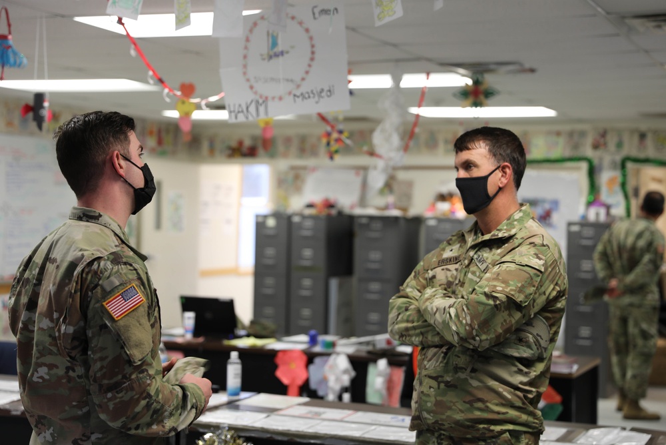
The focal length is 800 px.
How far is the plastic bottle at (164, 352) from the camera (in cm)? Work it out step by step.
Opposite edges: (161, 342), (165, 363)
Actual span ≈ 12.2 cm
Span in the image = sqrt((165 - 161)^2 + (363 - 342)^2) = 21 px
Distance from the camera = focal length * actual span / span in the image = 800 * 12.2 / 21 = 464.8 cm
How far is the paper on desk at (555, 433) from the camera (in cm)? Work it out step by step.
Opposite edges: (540, 439), (567, 428)
Actual span ≈ 12.1 cm
Span in the image = sqrt((567 - 540)^2 + (439 - 428)^2) = 29 px
Distance from the camera = focal length * actual span / span in the image = 800 * 12.1 / 29 = 333.8 cm
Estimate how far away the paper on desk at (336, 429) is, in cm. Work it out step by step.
Opposite edges: (307, 432), (373, 426)
Actual span ≈ 27.9 cm
Span in the image = sqrt((373 - 307)^2 + (432 - 426)^2) = 66 px
Distance from the camera = focal length * actual span / span in the image = 800 * 27.9 / 66 = 338.2 cm
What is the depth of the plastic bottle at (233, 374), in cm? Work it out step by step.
Opposite edges: (234, 350), (233, 397)
Actual span ≈ 22.4 cm
Span in the image = sqrt((234 - 233)^2 + (397 - 350)^2) = 47 px
Distance from the camera = focal length * actual span / span in the image = 800 * 22.4 / 47 = 381.3 cm
